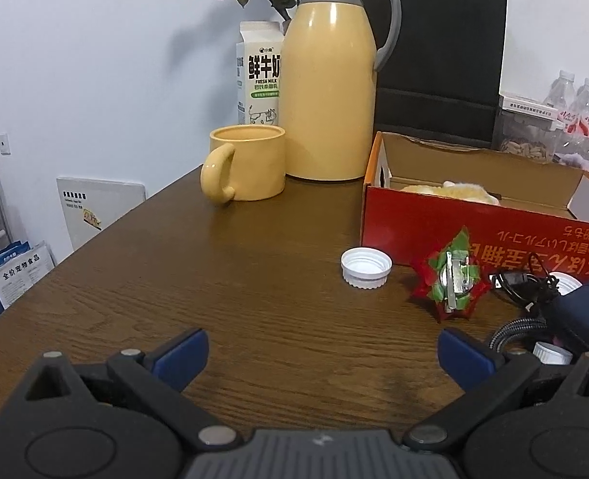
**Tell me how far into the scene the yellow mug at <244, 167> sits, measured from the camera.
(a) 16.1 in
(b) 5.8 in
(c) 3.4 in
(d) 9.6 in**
a

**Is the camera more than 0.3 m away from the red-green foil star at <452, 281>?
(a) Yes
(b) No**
b

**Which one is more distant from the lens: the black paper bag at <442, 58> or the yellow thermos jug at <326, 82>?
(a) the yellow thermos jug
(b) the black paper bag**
b

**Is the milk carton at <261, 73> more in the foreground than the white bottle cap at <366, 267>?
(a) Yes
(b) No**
b

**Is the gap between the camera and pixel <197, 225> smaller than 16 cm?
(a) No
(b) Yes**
a

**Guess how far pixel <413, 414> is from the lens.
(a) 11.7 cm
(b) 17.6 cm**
b

